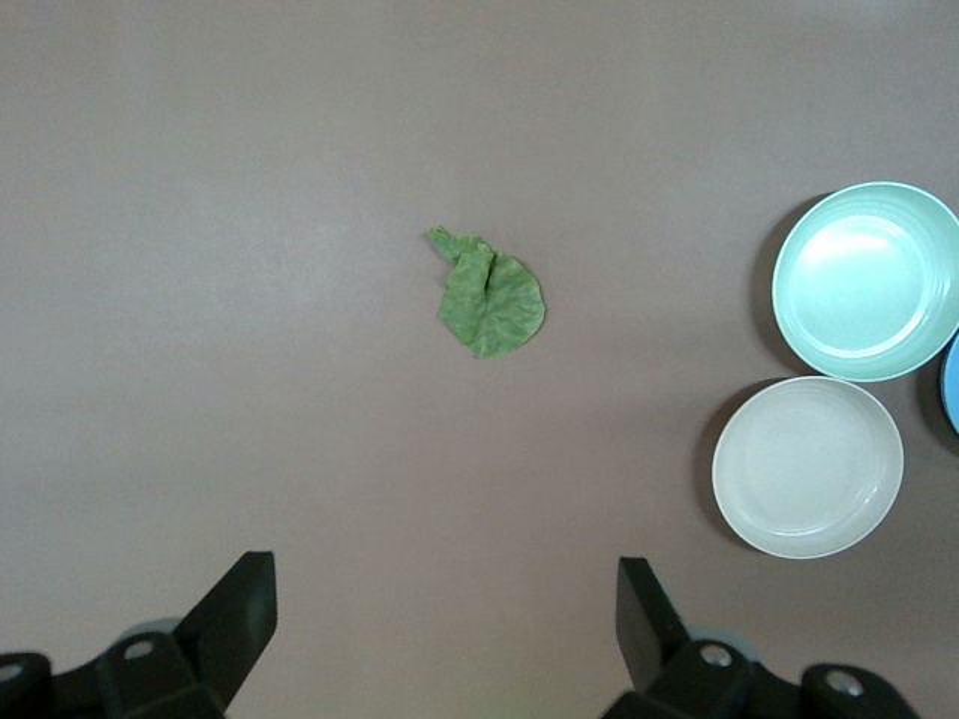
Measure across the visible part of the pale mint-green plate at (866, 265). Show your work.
Real size ≈ 19.7 cm
Opposite edges: (865, 184), (865, 381)
Size in pixels = 381 - 184 = 197 px
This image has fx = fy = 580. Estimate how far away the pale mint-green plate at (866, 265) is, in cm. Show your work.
Distance = focal length · real size / size in pixels = 580 · 19.7 / 197 = 58.0 cm
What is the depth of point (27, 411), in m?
0.629
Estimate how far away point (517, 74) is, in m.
0.578
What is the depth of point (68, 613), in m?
0.659
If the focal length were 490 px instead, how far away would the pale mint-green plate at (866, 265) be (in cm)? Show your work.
Distance = focal length · real size / size in pixels = 490 · 19.7 / 197 = 49.0 cm
